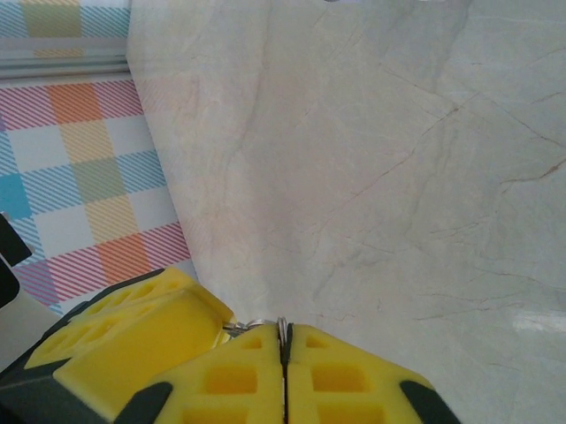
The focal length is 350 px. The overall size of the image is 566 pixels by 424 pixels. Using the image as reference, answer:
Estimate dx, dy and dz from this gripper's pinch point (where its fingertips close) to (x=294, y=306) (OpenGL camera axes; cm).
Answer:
(1.6, -7.2, -30.4)

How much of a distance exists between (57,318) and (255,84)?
0.27 m

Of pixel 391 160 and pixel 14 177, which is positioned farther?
pixel 14 177

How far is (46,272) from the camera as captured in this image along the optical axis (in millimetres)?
654

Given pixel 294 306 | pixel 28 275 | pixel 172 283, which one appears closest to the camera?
pixel 172 283

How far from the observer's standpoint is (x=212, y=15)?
1.226 ft

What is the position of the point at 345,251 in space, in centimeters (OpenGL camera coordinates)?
(5.6, -3.2, -29.2)

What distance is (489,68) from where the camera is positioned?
16.4 centimetres

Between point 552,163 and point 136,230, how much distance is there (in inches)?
28.75

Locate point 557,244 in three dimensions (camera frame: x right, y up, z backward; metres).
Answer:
(0.129, -0.014, -0.160)

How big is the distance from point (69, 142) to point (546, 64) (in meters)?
0.80

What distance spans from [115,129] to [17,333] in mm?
720

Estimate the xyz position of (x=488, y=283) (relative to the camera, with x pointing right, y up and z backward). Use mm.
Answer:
(118, -40, -193)

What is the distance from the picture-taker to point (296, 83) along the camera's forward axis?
0.29 meters

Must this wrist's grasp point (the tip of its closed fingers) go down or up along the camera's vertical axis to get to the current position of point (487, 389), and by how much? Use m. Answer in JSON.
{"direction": "down", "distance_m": 0.073}

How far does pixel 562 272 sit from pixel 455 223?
54mm

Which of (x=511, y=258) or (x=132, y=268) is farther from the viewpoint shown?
(x=132, y=268)

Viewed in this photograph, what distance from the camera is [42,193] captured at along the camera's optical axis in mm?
677

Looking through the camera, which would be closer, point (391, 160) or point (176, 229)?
point (391, 160)

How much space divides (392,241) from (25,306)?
212 mm

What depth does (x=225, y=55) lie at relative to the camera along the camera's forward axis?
0.38 m

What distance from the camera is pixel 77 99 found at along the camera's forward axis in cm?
74.0

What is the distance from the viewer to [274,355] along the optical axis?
7.3 centimetres

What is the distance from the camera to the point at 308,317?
0.38 meters

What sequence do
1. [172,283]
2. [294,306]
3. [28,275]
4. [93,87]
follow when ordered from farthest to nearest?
[93,87] → [28,275] → [294,306] → [172,283]

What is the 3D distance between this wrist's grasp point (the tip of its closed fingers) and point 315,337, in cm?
1.4

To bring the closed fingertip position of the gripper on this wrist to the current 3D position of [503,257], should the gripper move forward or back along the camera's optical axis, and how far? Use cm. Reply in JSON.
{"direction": "forward", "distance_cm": 8.9}
